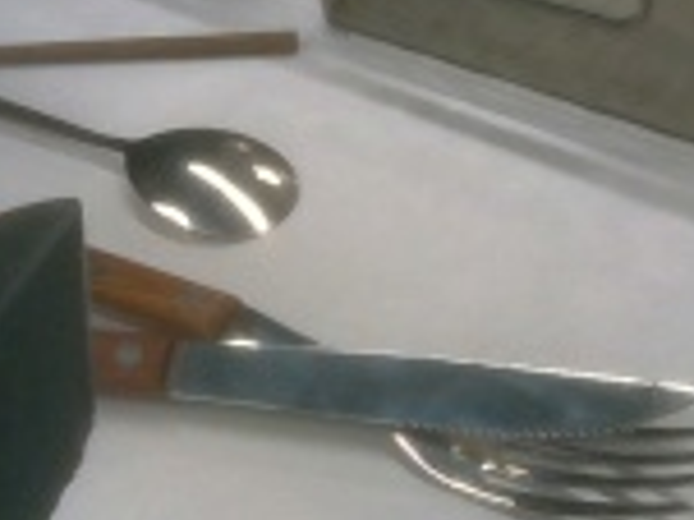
<question>How far from the camera would you say the knife at (369,384) is in inches?</question>
<answer>8.2</answer>
<question>When you look at this photo, can you tell me which of the two, the spoon at (140,163) or pixel (595,471), is positioned farther away from the camera that took it?</question>
<answer>spoon at (140,163)</answer>
<question>Is pixel (117,255) or pixel (227,476) the nearer one?</question>
<answer>pixel (227,476)</answer>
<question>Guess how far pixel (319,112) is from the lens. (in inches)</question>
<answer>11.5</answer>
<question>How much depth separates pixel (227,411) from pixel (199,117) in inches?</question>
<answer>3.1</answer>
<question>Estimate how far from the lens pixel (190,462) is. (in inches)</question>
<answer>8.4</answer>
<question>Can you measure the knife at (369,384) to the spoon at (140,163) in inches?</question>
<answer>4.5</answer>
